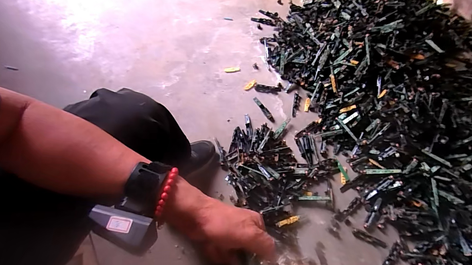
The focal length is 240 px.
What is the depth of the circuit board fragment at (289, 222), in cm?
74.0
